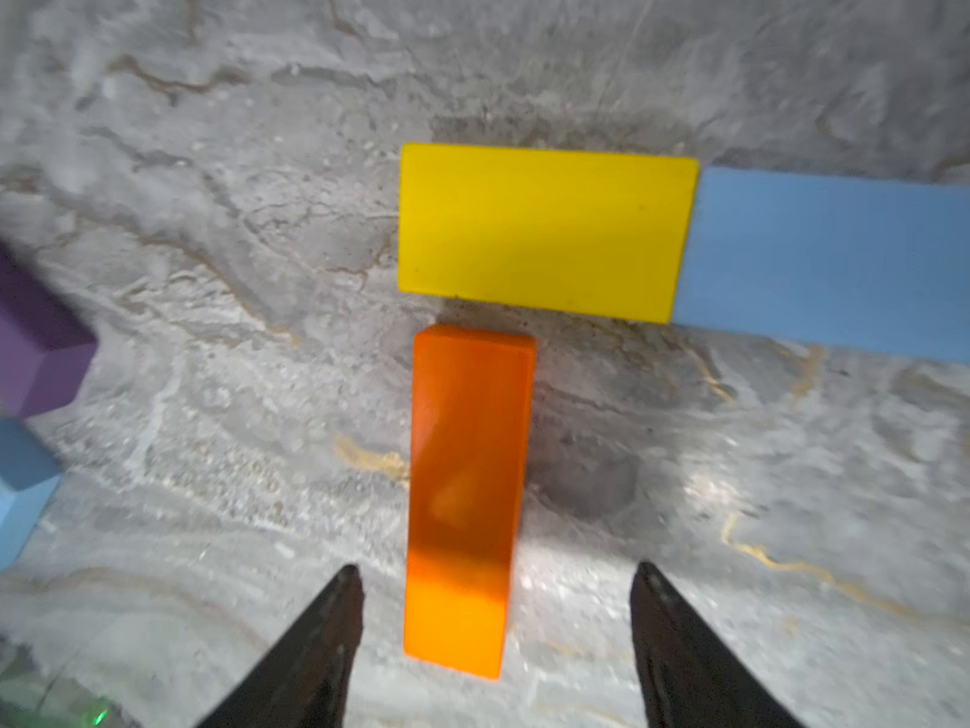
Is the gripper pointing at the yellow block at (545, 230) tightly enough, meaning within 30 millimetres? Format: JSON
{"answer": false}
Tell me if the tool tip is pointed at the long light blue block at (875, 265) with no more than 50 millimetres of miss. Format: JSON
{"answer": false}
